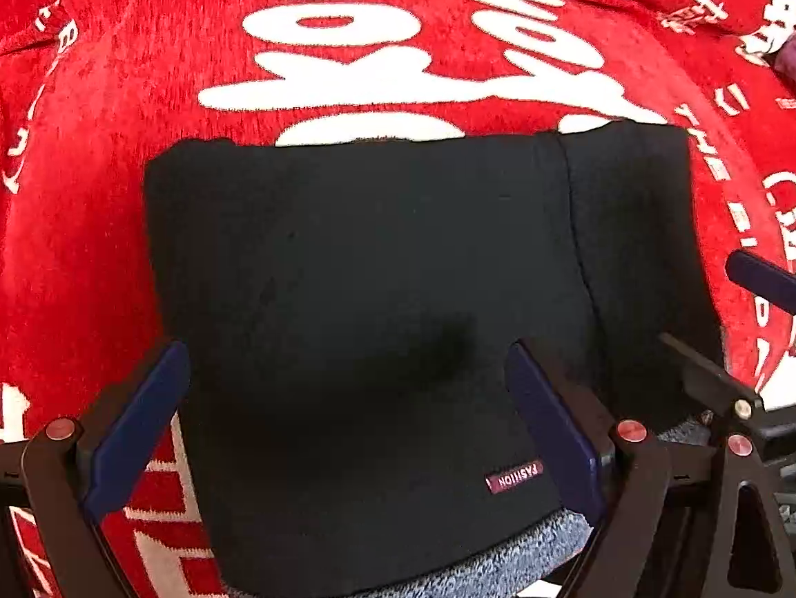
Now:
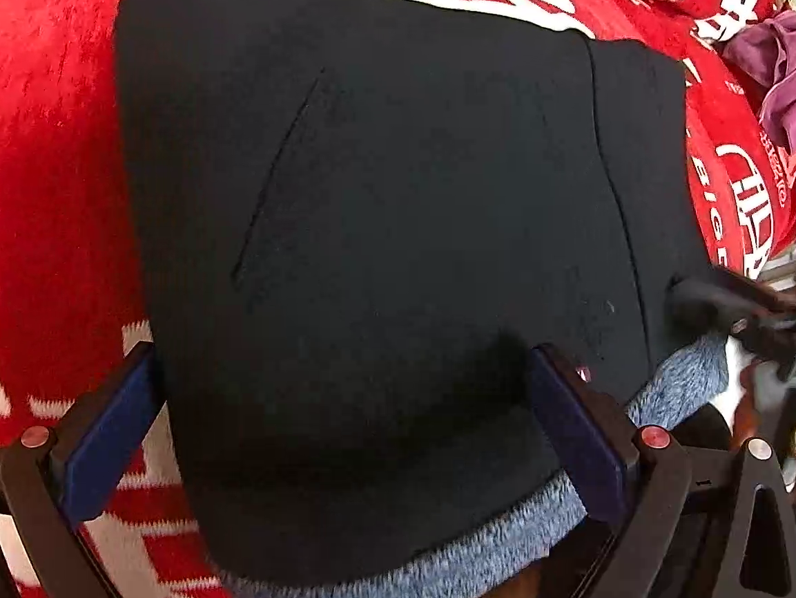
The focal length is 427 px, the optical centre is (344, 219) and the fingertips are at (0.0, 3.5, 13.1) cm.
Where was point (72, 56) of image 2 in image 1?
[122, 183]
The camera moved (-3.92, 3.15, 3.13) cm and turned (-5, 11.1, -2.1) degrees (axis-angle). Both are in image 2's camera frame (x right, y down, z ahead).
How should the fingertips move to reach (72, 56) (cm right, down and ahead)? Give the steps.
Match in image 1: (122, 183)
Lens distortion: too large to triangulate
Depth by eye ≈ 15.8 cm
Right of the camera ≈ -12.6 cm
Down from the camera ≈ -7.6 cm
From the fingertips = (right, down, depth) - fingertips = (-12.6, -7.6, 15.8) - (0.0, 3.5, 13.1) = (-12.6, -11.1, 2.7) cm
Between the fingers? no
